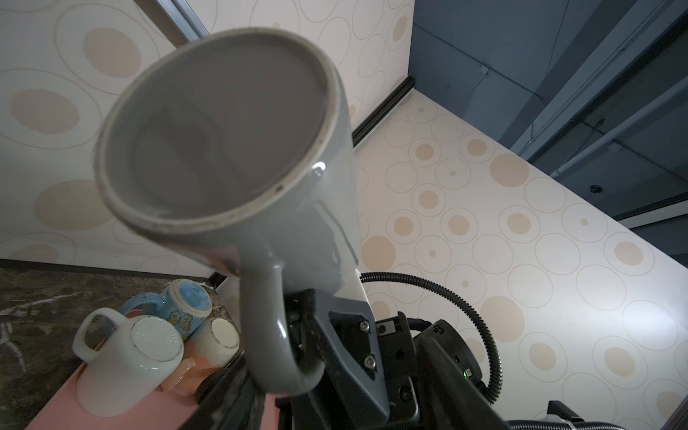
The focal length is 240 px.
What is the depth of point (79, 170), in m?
0.378
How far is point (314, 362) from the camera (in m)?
0.116
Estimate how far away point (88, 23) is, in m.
0.290
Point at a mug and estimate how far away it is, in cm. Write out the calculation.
Pixel: (137, 359)
Edges: (79, 357), (170, 373)
Apparent size = √((170 - 79)² + (373 - 357)²) = 92 px
Real size ≈ 12.4 cm
Depth = focal length · real size / apparent size = 240 · 12.4 / 92 = 32.3 cm
